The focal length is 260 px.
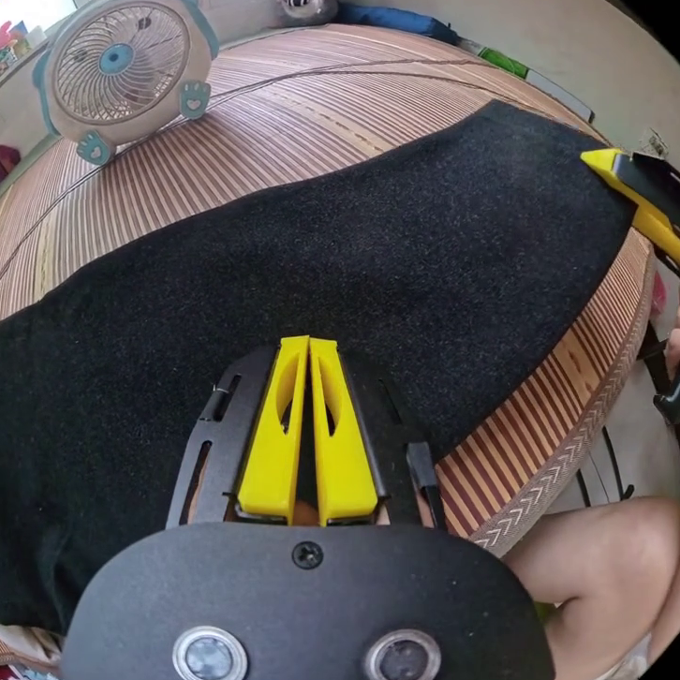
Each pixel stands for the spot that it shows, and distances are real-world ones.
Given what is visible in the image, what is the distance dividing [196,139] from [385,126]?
267mm

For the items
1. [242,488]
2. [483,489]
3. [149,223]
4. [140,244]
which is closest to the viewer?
[242,488]

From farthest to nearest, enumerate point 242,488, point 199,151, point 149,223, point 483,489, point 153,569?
point 199,151 > point 149,223 > point 483,489 > point 242,488 > point 153,569

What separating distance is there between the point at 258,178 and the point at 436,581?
32.3cm

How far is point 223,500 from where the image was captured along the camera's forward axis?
5.7 cm

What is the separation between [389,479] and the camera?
0.07 m

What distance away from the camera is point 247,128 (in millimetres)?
288

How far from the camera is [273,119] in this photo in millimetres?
296

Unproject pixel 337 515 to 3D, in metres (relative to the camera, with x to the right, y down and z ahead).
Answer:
(0.000, 0.046, 0.061)

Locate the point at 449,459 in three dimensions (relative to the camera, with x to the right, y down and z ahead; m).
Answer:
(0.076, 0.079, 0.161)

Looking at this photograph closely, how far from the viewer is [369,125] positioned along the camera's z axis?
288 mm

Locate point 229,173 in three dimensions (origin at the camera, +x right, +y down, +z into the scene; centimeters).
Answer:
(-12.1, -19.1, 25.2)

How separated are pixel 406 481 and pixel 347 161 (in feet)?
0.99

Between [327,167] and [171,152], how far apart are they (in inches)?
9.55

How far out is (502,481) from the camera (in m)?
0.16

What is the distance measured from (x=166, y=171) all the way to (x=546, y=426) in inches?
19.54

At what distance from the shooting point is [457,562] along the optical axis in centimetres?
4.3

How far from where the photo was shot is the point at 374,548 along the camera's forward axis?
4.6cm

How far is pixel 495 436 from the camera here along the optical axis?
0.17 meters

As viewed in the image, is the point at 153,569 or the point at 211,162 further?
the point at 211,162

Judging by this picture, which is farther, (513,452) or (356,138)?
(356,138)
